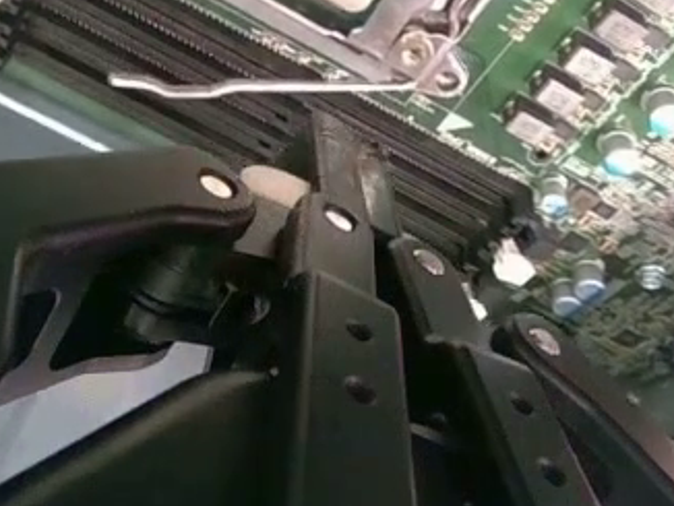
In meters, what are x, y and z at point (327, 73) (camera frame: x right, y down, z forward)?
(-0.002, -0.045, 0.204)

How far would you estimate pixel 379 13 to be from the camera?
18.3 centimetres

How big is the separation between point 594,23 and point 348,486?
142 mm

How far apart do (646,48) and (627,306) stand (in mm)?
86

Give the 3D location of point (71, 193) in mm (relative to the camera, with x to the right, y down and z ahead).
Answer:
(-31, -7, 92)

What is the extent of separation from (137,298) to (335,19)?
10.5cm

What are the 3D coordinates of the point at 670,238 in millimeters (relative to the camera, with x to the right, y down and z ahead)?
(90, -4, 228)

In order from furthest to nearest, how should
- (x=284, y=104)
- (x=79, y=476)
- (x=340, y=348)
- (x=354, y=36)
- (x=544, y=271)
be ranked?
(x=544, y=271) > (x=284, y=104) > (x=354, y=36) > (x=340, y=348) > (x=79, y=476)

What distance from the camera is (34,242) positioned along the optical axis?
8.2cm

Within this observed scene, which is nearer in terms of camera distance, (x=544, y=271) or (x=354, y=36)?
(x=354, y=36)

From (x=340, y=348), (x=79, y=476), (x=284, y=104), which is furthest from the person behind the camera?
(x=284, y=104)

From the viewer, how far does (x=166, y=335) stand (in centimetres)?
10.9

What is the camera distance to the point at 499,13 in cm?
18.8

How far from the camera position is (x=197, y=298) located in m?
0.110

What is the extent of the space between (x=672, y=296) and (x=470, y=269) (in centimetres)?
6.3

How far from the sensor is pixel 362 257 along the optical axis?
0.117m

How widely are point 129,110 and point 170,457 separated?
159mm

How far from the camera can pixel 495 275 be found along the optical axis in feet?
0.727

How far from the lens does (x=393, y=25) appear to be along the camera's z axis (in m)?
0.185

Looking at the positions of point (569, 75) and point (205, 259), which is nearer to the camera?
point (205, 259)

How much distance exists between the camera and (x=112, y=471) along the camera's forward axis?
0.069 meters

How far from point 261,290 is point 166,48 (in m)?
0.109

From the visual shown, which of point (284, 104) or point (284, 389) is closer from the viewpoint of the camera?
point (284, 389)
